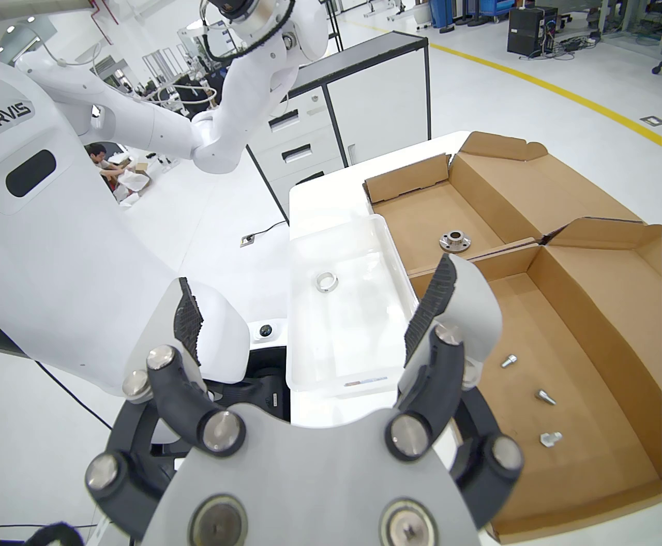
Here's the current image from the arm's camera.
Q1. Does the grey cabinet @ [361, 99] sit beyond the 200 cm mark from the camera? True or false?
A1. false

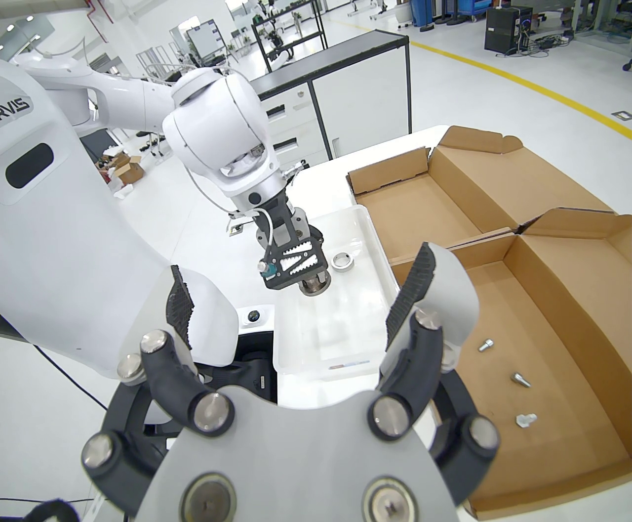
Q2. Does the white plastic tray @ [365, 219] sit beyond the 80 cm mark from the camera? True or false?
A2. false

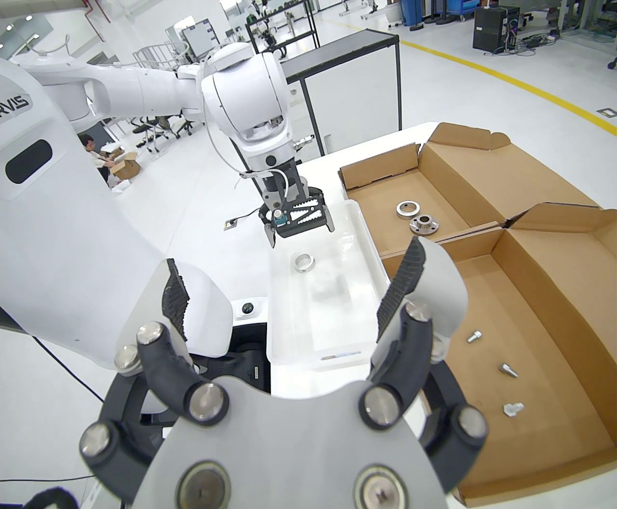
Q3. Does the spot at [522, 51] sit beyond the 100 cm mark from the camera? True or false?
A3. true

